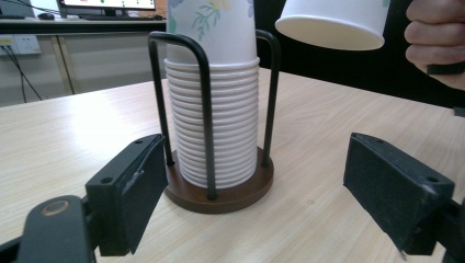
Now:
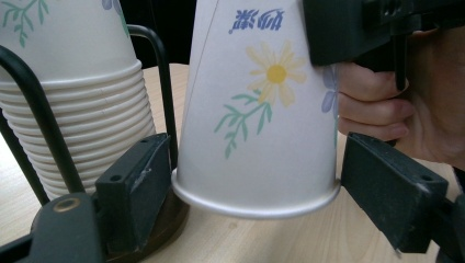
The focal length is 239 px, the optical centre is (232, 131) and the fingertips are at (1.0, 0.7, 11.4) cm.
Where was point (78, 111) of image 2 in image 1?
[222, 87]
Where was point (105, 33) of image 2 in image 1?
[245, 34]
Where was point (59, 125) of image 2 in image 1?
[211, 96]
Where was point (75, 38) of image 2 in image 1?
[229, 37]
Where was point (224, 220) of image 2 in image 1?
[303, 196]
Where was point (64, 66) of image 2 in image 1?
[220, 55]
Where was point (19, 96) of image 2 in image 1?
[188, 74]
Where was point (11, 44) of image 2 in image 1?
[193, 38]
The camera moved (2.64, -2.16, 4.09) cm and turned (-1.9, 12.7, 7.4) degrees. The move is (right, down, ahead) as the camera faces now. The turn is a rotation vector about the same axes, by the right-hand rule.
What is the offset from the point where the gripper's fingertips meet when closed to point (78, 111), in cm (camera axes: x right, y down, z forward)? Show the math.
In image 1: (222, 87)
Lens distortion: small
Corrected for the turn = (222, 87) rotated by (1.9, -12.7, -7.4) degrees = (161, 82)
Parallax in x = 161 - 78 = 83 px
Pixels from centre = 161 - 232 = -71 px
Depth = (focal length * move right - pixels from centre * move ahead) / parallax = (239 * 2.64 - (-71) * 4.09) / 83 = (630.96 - (-290.39)) / 83 = 921.35 / 83 = 11.1 cm
Right of the camera = (x - centre x) * depth / focal length = (78 - 232) * 11.1 / 239 = -7.2 cm
Down from the camera = (y - centre y) * depth / focal length = (111 - 131) * 11.1 / 239 = -0.9 cm
Offset = (right, down, depth) - fingertips = (-7.2, -0.9, 11.1) - (1.0, 0.7, 11.4) = (-8.2, -1.6, -0.3) cm
Between the fingers? no
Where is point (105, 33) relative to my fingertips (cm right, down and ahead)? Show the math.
In image 1: (245, 34)
Lens distortion: small
Corrected for the turn = (245, 34) rotated by (1.9, -12.7, -7.4) degrees = (178, 25)
Parallax in x = 178 - 105 = 73 px
Pixels from centre = 178 - 232 = -54 px
Depth = (focal length * move right - pixels from centre * move ahead) / parallax = (239 * 2.64 - (-54) * 4.09) / 73 = (630.96 - (-220.86)) / 73 = 851.82 / 73 = 11.7 cm
Right of the camera = (x - centre x) * depth / focal length = (105 - 232) * 11.7 / 239 = -6.2 cm
Down from the camera = (y - centre y) * depth / focal length = (33 - 131) * 11.7 / 239 = -4.8 cm
Offset = (right, down, depth) - fingertips = (-6.2, -4.8, 11.7) - (1.0, 0.7, 11.4) = (-7.2, -5.5, 0.3) cm
Between the fingers? no
